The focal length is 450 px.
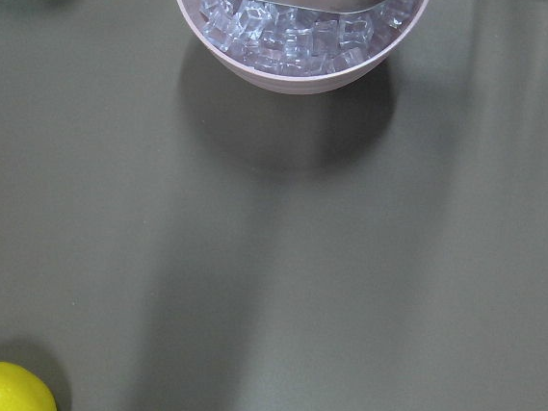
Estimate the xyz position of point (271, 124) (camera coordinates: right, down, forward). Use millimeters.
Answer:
(-3, -76, 418)

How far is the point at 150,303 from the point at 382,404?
0.217 meters

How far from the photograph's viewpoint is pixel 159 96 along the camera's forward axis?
42.8 cm

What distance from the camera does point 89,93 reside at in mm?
433

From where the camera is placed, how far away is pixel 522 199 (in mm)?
393

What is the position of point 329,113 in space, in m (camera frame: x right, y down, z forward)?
(0.052, -0.086, 0.416)

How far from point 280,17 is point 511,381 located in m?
0.358

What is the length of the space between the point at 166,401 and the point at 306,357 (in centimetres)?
12.7

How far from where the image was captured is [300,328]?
1.262 ft

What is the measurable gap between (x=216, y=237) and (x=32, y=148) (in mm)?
198

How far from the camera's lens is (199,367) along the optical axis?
15.10 inches

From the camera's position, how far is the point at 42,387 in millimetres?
369

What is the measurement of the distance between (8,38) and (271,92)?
272 millimetres

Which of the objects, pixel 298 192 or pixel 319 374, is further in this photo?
pixel 298 192

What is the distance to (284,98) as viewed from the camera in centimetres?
42.1

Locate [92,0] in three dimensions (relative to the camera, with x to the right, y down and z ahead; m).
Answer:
(-0.182, -0.206, 0.450)

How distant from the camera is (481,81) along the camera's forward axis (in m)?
0.414

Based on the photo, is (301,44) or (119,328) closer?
(301,44)

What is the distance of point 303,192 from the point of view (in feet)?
1.329

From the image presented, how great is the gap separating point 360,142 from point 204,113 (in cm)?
14.9

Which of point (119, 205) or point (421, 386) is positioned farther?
point (119, 205)
